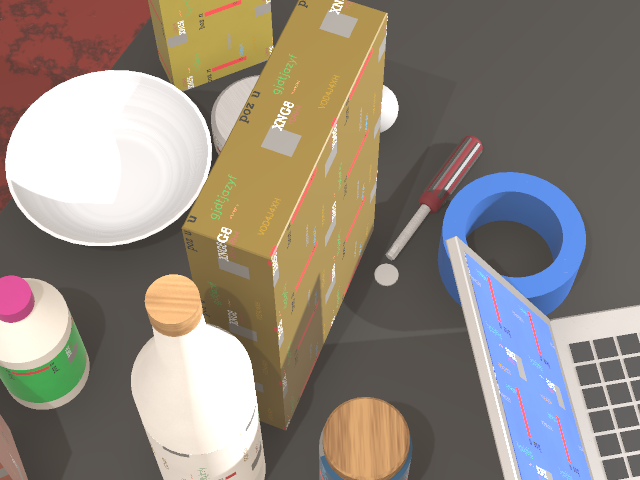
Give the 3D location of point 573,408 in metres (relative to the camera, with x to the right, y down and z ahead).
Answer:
(0.191, 0.127, 0.980)

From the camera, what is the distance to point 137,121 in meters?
1.105

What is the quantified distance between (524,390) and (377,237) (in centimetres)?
23.7

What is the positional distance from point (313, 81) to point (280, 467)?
32.6cm

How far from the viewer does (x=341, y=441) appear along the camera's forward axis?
87.2 cm

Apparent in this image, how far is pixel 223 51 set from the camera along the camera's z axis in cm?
110.7

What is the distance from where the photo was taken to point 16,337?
35.58 inches

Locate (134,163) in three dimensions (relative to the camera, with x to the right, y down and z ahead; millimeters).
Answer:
(-156, -64, 1093)

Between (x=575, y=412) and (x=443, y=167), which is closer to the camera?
(x=575, y=412)

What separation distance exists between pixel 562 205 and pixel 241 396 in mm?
352

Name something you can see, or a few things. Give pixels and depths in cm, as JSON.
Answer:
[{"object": "bowl", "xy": [108, 158], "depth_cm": 109.6}]

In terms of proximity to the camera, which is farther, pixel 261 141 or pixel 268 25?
pixel 268 25

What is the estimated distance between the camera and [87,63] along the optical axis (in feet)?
6.786

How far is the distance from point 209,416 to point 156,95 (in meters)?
0.393

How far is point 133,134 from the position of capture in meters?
1.106

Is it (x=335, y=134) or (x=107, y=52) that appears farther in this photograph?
(x=107, y=52)

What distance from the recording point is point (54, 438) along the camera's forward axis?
985 mm

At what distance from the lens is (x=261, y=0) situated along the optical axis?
1070 mm
